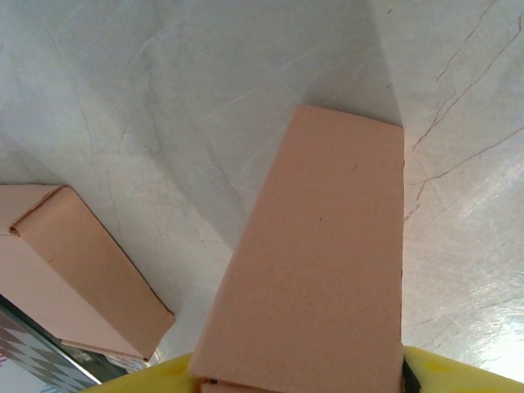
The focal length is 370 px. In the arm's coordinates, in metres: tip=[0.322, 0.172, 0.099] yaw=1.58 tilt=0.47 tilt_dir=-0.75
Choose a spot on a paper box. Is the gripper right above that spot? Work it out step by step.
Paper box: pixel (66, 273)
Where the gripper would land: (372, 168)
Offset right in the image: about -0.173 m
Offset up in the image: about -0.090 m
Image right, in the arm's axes = (cos(yaw), sin(yaw)) = (cos(1.58), sin(1.58)) = (-0.009, 1.000)
Image up, in the arm's axes = (-sin(yaw), cos(yaw)) = (-1.000, -0.009)
Move = offset right * image right + offset up * image up = -0.173 * (-0.009, 1.000) + (-0.090) * (-1.000, -0.009) = (0.092, -0.172) m
Target = tip + move = (0.322, 0.172) + (0.092, -0.172) = (0.414, 0.000) m
Distance to move = sqrt(0.092^2 + (-0.172)^2) = 0.195 m
Lined up (within 0.02 m)? 0.195 >= 0.02, so no
